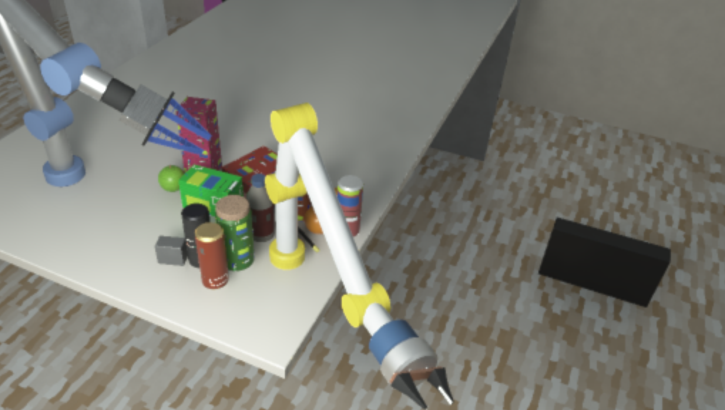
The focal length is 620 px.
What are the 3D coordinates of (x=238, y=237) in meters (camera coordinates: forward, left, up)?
(1.178, 0.238, -0.062)

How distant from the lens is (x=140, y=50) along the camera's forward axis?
2.231 m

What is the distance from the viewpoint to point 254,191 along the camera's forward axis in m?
1.244

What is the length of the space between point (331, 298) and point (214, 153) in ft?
1.576

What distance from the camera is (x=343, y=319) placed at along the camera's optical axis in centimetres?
217.7

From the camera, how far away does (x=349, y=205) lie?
128.1 centimetres

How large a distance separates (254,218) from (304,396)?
0.863m

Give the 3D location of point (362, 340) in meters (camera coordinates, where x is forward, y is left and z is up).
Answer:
(2.109, 0.001, -0.462)

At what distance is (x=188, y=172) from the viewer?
1359 millimetres

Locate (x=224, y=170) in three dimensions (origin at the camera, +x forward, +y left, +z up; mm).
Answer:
(1460, 328, 83)

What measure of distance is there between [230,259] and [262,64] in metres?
0.928

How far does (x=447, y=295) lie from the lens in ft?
7.555

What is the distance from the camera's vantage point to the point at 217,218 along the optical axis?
1.165 metres

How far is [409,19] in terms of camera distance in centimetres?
229.9

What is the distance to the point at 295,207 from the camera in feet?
3.871

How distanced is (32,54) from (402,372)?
1.005 metres
